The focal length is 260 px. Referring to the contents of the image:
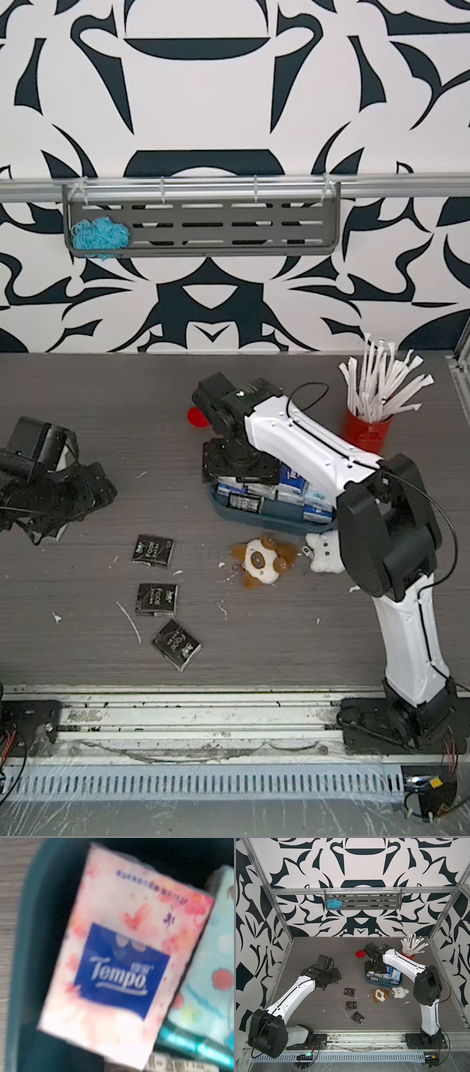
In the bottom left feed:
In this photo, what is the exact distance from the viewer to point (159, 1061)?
132mm

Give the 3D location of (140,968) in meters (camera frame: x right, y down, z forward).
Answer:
(0.010, 0.005, 0.103)

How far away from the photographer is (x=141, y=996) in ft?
0.340

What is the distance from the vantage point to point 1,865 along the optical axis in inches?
6.60

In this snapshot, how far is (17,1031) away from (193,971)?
2.78 inches

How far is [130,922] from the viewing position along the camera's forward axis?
101mm

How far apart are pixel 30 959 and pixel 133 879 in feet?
0.151

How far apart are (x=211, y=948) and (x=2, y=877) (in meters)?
0.129

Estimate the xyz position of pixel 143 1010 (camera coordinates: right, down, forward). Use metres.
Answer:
(0.011, 0.021, 0.105)

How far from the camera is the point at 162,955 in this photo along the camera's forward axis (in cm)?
10.1

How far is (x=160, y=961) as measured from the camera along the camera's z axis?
101 millimetres

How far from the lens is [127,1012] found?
0.346 ft

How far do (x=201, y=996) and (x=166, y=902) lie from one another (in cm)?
3.6

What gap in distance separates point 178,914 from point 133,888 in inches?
0.73

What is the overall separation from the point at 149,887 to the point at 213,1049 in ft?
0.217

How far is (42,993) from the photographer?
0.113 meters

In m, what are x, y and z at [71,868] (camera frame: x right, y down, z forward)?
(-0.016, -0.028, 0.103)

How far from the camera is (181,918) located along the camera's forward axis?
9.9cm
